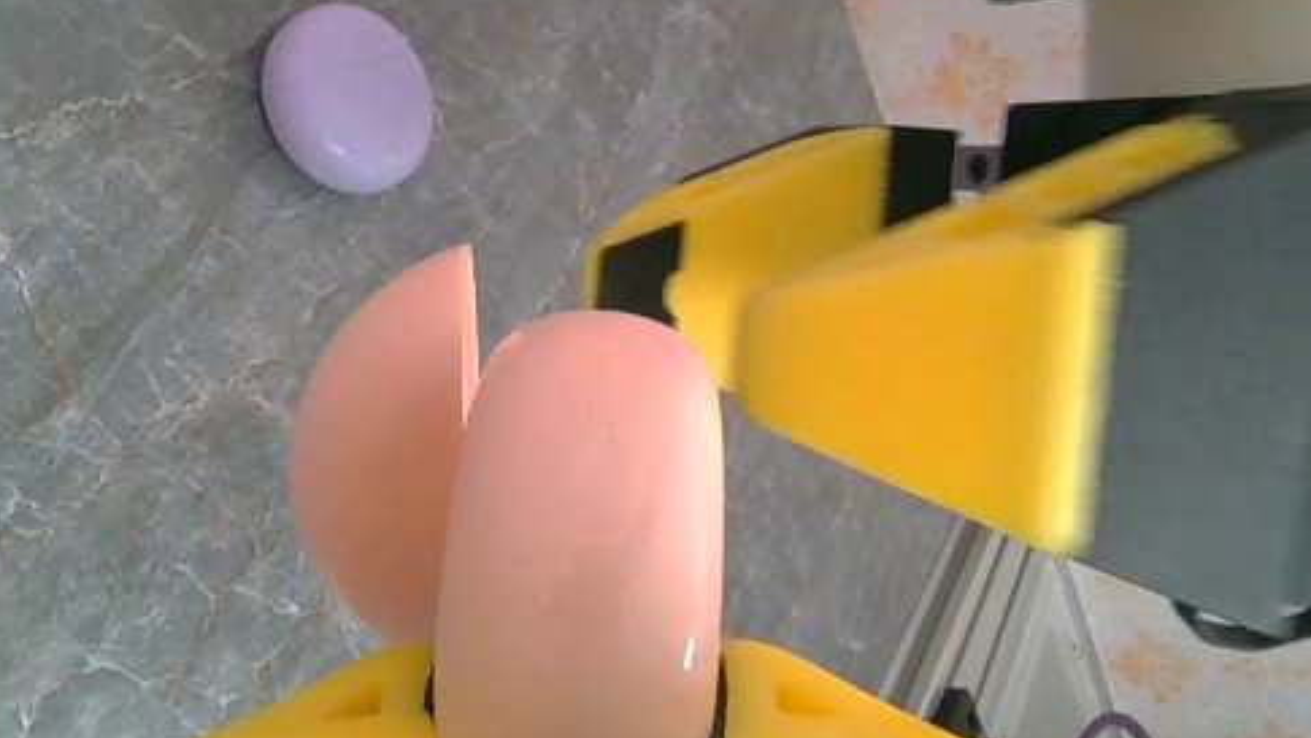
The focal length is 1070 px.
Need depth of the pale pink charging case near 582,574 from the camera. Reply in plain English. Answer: Maybe 6.9 cm.
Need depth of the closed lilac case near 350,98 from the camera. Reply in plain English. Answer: Maybe 26.7 cm.
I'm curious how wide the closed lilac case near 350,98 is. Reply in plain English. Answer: It's about 4.7 cm across.
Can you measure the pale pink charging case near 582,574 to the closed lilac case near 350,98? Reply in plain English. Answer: Straight line: 21.8 cm.
